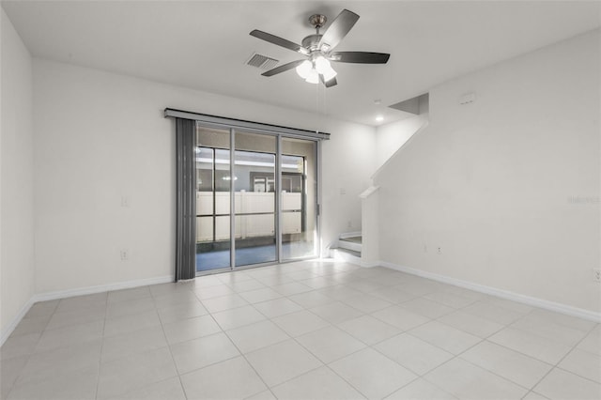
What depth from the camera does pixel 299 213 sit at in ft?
18.2

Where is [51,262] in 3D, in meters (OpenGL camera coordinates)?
(-2.98, -0.75, -3.41)

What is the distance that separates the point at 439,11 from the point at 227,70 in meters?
2.47

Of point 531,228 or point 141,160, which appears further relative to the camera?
point 141,160

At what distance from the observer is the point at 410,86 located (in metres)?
4.25

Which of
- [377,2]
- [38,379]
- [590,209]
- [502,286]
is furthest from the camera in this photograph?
[502,286]

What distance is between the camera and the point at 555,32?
2.87 meters

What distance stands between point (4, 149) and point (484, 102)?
517 cm

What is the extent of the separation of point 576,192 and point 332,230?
3.68 meters

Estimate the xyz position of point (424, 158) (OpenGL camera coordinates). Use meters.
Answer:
(1.92, 0.64, -4.38)

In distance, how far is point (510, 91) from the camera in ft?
11.2

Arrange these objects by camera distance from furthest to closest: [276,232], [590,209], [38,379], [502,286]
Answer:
[276,232] > [502,286] > [590,209] > [38,379]

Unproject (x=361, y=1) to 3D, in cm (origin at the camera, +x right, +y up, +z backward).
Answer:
(51, 166, -239)

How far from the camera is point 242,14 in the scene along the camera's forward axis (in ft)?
8.45

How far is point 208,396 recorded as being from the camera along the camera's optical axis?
1.76 m

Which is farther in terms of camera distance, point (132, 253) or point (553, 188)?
point (132, 253)

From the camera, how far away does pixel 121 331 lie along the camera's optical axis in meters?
2.62

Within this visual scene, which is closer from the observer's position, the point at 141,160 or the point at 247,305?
the point at 247,305

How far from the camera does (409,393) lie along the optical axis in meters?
1.78

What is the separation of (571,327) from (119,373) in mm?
3899

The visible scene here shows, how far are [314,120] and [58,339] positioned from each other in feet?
15.7

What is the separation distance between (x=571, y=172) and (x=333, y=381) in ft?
10.5

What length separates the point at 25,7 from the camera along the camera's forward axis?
2.48m
